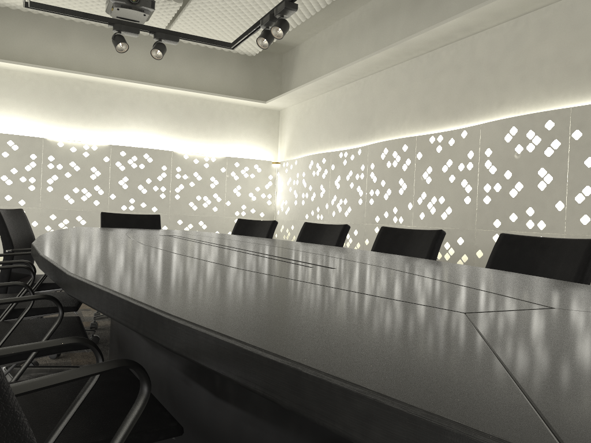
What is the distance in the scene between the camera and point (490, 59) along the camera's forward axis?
10.5 ft

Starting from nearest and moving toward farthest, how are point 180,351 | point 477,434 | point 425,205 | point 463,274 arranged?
point 477,434, point 180,351, point 463,274, point 425,205

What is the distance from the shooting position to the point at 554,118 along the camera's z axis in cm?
269

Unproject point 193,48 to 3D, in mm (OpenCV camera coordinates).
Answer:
(-1090, -1857, 5479)

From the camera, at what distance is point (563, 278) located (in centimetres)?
150

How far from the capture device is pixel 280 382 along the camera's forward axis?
421 millimetres

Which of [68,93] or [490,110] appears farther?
[68,93]

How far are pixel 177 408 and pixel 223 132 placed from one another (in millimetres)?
4666

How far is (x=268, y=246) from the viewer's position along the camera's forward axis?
207 cm

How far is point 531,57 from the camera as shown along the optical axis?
293 centimetres

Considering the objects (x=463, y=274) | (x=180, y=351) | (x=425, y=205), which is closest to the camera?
(x=180, y=351)

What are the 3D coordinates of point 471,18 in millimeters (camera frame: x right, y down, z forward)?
(1054, -1216, 3069)

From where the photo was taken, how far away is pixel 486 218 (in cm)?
309

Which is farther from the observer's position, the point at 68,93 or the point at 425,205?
the point at 68,93

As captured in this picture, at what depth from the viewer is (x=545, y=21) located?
2.85 meters

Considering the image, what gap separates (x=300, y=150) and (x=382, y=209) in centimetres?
169

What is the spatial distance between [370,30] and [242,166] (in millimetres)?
2018

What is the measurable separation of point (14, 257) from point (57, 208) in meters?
2.28

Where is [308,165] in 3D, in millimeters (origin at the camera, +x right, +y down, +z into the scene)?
(129, -555, 5101)

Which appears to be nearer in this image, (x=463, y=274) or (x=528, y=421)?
(x=528, y=421)

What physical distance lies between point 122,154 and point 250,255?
4070 mm

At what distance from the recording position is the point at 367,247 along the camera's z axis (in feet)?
13.7

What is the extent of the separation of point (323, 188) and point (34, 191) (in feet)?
8.74
